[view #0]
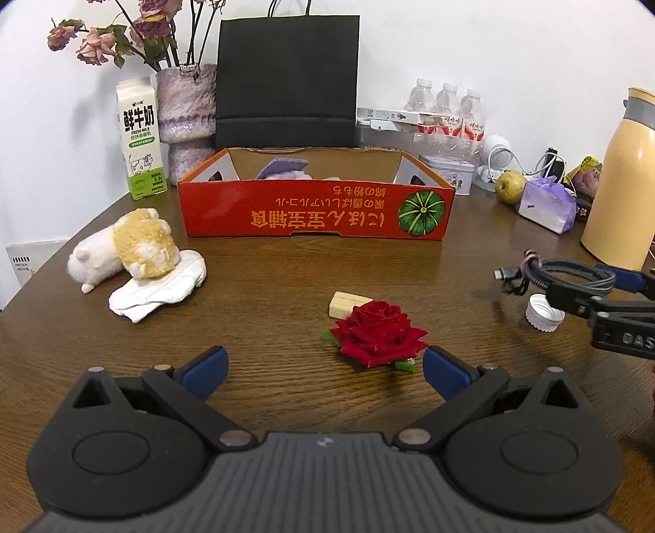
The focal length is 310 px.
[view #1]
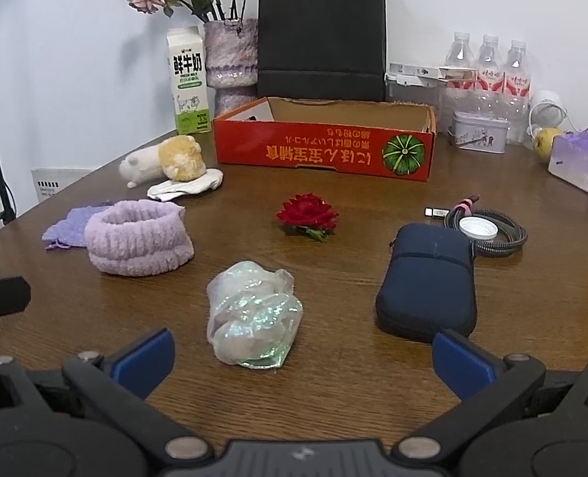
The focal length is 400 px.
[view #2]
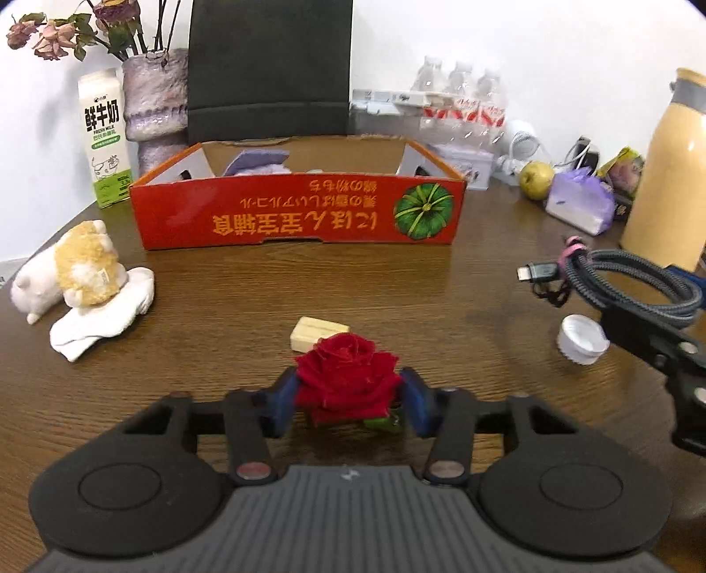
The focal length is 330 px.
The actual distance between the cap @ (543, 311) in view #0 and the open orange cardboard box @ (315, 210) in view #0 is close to 25.9 cm.
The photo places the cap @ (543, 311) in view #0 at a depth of 22.4 cm.
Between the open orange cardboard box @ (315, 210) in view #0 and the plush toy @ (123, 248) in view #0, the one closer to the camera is the plush toy.
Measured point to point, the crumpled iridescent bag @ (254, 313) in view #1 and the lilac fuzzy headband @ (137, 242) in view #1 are 14.2 cm apart.
